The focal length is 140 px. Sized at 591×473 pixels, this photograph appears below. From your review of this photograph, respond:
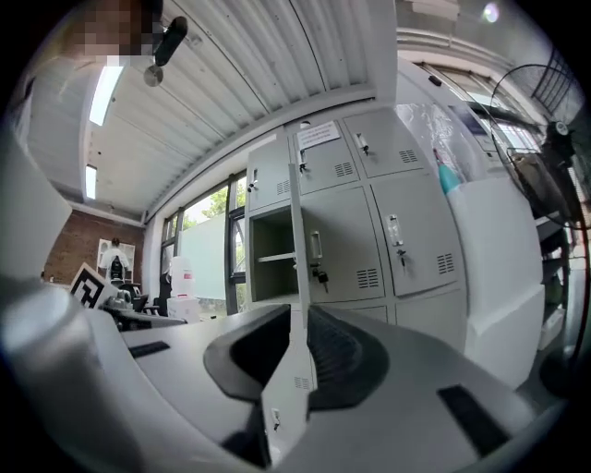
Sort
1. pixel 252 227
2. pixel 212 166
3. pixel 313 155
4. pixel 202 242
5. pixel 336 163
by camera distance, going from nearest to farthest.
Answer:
pixel 336 163
pixel 313 155
pixel 252 227
pixel 212 166
pixel 202 242

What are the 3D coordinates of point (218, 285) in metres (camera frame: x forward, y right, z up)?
(1.717, -1.089, -0.650)

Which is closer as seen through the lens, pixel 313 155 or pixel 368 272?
pixel 368 272

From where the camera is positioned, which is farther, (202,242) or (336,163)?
(202,242)

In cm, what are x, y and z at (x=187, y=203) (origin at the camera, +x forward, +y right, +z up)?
(249.2, -234.4, 74.5)

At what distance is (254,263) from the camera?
67.2 cm

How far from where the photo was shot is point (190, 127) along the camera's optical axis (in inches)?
51.27

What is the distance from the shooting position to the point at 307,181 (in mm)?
607

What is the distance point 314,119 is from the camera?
127.0 centimetres

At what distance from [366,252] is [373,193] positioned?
23.1 cm

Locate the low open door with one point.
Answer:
(284,398)

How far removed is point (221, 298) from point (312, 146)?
1.975m

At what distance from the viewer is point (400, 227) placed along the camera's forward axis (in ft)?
1.399

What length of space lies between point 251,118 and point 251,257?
1857 mm

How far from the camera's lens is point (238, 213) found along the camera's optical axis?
1742 mm

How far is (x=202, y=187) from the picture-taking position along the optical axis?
2.141 metres

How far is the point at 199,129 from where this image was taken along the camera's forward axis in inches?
54.43

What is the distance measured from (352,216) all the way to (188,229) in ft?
9.590
